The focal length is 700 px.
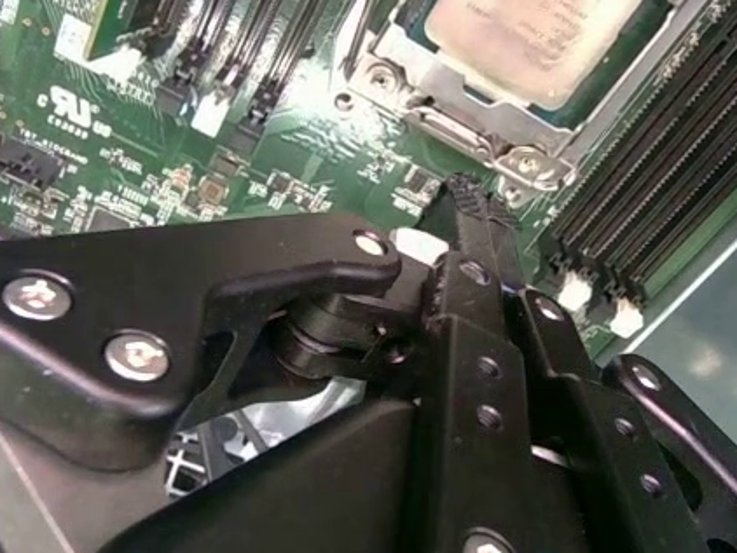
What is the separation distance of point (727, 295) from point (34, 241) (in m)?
0.184

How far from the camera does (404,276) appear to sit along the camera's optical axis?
12.2 cm

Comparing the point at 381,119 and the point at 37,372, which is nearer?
the point at 37,372

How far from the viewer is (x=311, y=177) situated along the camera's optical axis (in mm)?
204

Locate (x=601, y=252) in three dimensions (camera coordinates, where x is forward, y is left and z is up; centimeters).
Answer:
(20.8, -7.2, 0.7)

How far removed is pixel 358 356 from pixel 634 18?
4.59 inches

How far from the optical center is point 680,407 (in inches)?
4.42

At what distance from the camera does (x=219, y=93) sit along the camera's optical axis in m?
0.176

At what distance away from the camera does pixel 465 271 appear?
0.416ft

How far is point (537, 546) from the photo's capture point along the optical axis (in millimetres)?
67

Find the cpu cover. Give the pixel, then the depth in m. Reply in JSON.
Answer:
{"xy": [458, 88], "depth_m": 0.178}

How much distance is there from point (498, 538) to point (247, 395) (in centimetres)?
4.8

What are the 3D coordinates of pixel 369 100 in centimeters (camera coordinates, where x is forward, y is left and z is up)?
(18.6, 0.0, 4.7)

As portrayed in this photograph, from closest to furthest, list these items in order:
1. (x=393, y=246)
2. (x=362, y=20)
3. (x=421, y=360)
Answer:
1. (x=421, y=360)
2. (x=393, y=246)
3. (x=362, y=20)

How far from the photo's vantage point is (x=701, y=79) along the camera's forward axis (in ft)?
0.583

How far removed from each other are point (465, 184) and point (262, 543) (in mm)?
116

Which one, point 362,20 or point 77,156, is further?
point 77,156

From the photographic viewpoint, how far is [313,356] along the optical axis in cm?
10.8
